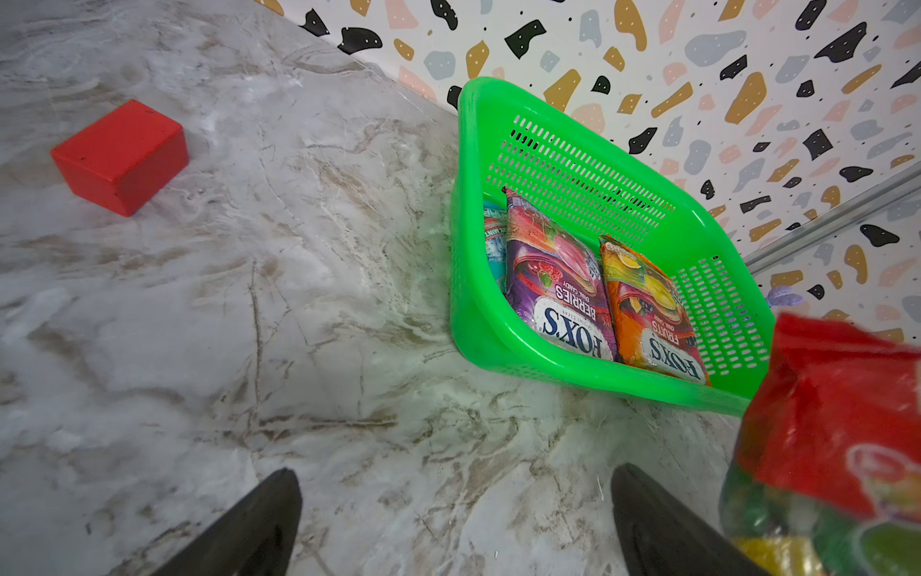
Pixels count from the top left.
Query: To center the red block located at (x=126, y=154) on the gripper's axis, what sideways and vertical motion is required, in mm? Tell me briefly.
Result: Move 181 mm left and 75 mm up.
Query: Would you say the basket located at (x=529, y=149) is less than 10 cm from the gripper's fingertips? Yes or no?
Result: no
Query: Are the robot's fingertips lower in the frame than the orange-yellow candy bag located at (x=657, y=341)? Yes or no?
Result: Yes.
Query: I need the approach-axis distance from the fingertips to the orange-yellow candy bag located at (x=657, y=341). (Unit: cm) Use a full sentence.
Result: In the gripper's forward direction, the gap from the tips to the orange-yellow candy bag located at (x=657, y=341) measures 18.4 cm.
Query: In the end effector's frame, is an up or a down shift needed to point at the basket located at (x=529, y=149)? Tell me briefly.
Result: Move the gripper up.
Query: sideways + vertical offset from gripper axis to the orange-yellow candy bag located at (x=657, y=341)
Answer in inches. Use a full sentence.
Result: It's 7.2 in right and 3.0 in down in the gripper's frame.
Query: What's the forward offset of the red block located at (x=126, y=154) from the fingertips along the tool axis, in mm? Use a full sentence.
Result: Measured along the approach axis, the fingertips are short of the red block located at (x=126, y=154) by 131 mm.
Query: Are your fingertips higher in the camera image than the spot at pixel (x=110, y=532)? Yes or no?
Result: Yes.
